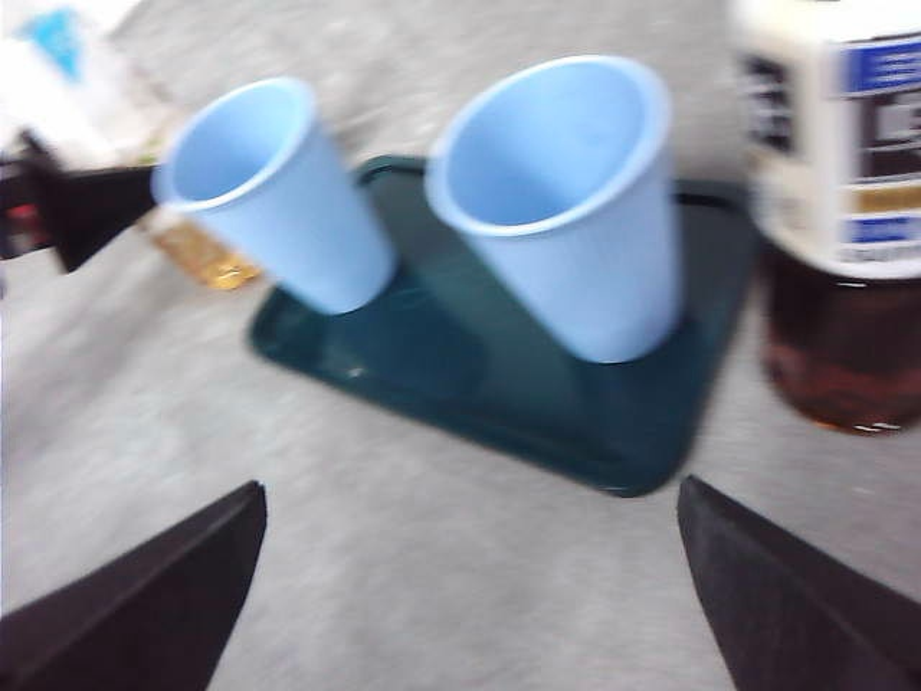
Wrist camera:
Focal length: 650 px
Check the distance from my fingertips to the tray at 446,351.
21.2 cm
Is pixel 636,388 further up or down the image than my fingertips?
up
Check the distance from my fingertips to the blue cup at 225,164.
28.1 cm
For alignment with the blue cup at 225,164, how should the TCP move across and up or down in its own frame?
12.9 cm to the left / 3.6 cm up
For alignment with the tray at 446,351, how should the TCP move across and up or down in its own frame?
1.3 cm to the left / 5.3 cm down
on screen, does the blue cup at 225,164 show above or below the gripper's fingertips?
above
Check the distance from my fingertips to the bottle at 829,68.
10.6 cm
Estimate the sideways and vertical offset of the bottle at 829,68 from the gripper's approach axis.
6.7 cm to the right / 7.6 cm up
